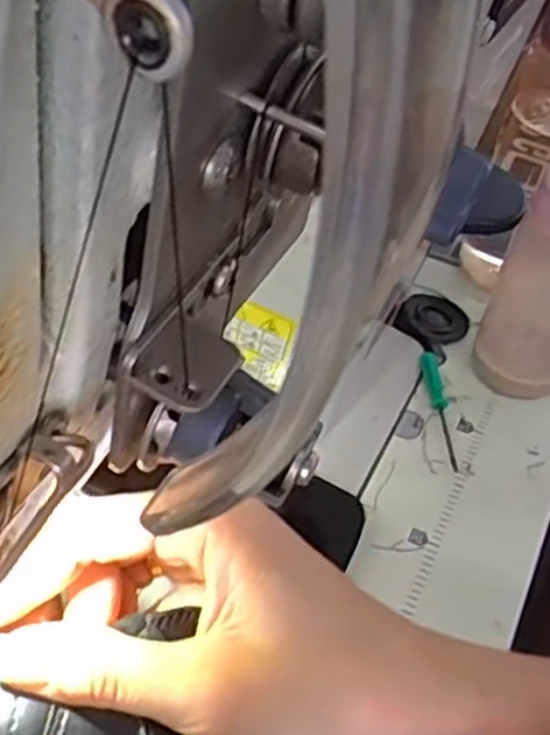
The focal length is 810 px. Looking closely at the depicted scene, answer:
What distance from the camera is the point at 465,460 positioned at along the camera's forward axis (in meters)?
0.540

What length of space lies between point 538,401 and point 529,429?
0.022 meters

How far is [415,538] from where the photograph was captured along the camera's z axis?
498mm

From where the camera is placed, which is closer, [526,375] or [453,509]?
[453,509]

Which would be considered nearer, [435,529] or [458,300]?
[435,529]

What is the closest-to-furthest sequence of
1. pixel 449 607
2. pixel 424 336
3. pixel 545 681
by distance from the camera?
1. pixel 545 681
2. pixel 449 607
3. pixel 424 336

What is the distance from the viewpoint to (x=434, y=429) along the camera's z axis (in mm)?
554

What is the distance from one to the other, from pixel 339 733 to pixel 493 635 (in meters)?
0.259

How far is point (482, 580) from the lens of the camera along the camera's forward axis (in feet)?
1.585

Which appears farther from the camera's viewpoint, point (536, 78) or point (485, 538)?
point (536, 78)

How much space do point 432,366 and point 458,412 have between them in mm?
39

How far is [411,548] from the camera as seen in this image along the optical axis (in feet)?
1.620

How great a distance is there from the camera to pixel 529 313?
564mm

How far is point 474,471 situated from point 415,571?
0.286ft

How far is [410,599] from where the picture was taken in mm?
474

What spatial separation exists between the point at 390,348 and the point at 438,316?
55mm

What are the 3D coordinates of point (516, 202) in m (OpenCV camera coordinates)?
(0.111, -0.075, 0.370)

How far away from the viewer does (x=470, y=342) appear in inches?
23.95

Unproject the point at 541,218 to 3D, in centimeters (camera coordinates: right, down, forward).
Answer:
(16.0, -8.9, 48.6)

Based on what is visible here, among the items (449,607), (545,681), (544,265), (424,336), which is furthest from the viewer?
(424,336)

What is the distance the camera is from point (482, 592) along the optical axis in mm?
477

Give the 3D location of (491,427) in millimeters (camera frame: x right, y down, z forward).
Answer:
(150, 42, 562)

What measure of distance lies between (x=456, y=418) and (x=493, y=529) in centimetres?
8.7
